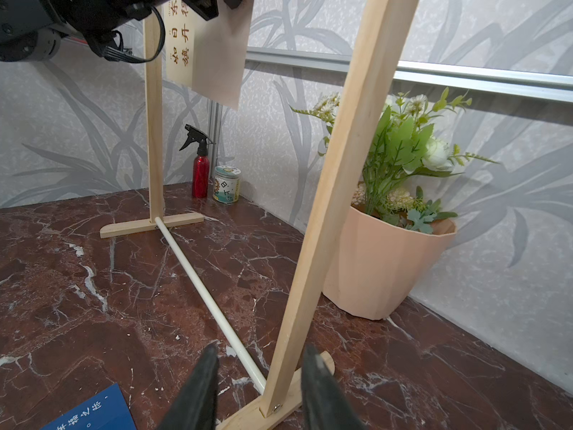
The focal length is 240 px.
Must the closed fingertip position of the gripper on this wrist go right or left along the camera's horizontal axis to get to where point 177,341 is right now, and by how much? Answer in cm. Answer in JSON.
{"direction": "left", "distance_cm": 14.0}

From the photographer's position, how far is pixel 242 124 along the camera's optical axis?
78.6 centimetres

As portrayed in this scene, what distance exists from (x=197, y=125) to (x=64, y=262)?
0.57 metres

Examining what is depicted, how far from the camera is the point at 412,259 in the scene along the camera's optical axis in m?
0.37

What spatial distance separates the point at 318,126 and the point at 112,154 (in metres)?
0.57

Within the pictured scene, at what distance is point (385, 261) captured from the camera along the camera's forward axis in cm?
37.5

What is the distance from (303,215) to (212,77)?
494 mm

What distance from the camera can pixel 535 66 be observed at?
419 mm

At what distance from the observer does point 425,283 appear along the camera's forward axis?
1.850ft

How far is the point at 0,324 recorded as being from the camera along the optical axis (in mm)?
264

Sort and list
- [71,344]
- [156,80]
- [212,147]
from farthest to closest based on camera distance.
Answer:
[212,147]
[156,80]
[71,344]

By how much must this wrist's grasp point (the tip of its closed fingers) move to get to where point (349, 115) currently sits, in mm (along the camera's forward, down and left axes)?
(46, -103, -45)

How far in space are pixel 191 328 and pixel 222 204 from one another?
412mm

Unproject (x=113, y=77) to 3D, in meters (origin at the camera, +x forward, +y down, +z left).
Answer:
(0.571, -0.329, 0.445)

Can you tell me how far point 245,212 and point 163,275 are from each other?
322mm

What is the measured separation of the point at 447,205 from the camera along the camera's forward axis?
515 millimetres

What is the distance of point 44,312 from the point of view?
293 mm

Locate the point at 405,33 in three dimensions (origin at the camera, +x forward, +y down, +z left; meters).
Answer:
(0.134, -0.088, -0.061)

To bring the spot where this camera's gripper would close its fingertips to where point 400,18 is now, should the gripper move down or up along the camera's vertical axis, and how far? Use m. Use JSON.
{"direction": "up", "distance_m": 0.142}

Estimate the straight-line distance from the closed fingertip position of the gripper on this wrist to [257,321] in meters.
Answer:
0.31

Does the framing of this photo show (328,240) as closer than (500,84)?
Yes

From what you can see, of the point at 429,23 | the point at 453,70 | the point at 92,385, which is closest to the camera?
the point at 92,385

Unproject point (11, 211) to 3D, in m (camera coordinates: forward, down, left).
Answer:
(0.442, -0.006, 0.581)

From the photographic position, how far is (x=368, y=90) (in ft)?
0.45

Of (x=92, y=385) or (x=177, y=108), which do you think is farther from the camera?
(x=177, y=108)

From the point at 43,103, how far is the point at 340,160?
2.300 ft

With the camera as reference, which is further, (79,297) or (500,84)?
(500,84)
